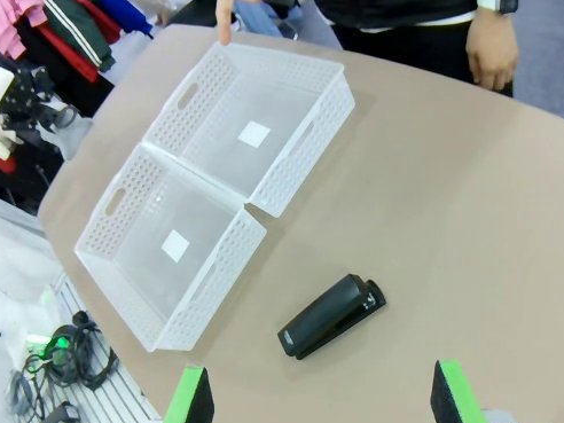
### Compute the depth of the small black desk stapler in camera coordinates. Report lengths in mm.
416

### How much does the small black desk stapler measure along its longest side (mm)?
119

